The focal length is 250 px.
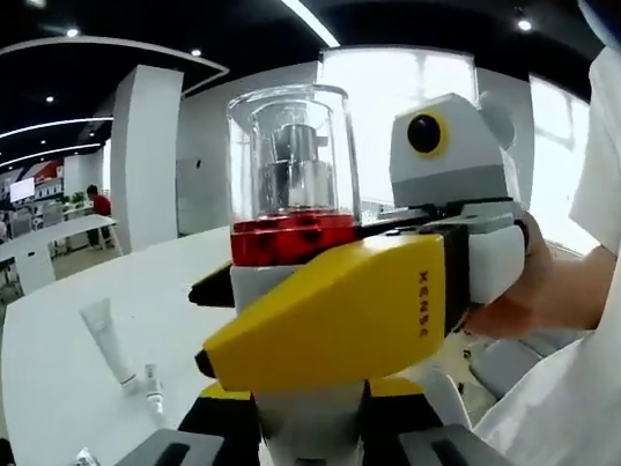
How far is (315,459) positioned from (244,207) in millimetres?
98

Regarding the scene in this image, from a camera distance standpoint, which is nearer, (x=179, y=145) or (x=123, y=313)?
(x=123, y=313)

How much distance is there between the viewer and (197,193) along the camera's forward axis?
3204mm

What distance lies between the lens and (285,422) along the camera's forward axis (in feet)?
0.214

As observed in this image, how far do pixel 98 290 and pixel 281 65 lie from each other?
3008mm

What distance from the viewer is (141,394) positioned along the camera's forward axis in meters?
0.279

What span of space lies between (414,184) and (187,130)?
3871 mm

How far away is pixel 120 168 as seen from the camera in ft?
6.665

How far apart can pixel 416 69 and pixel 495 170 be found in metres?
2.787

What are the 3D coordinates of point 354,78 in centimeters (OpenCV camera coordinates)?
(48.0, -172.8, 228.2)

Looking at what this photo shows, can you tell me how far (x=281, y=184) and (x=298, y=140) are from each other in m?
0.013

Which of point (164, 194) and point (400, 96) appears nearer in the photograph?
point (400, 96)

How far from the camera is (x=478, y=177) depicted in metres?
0.097

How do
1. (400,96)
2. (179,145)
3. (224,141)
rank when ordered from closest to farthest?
(400,96)
(224,141)
(179,145)

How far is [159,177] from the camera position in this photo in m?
2.399

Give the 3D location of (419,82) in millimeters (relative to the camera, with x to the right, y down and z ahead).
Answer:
(1123, -1616, 2032)

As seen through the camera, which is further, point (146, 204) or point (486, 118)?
point (146, 204)

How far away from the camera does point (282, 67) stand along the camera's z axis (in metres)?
2.510

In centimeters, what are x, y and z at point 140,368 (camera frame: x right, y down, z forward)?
(-33.8, 25.4, 33.9)

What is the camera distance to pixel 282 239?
0.207ft

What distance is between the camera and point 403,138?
128 mm

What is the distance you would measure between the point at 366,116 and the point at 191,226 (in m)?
2.785

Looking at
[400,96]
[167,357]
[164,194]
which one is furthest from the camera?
[164,194]
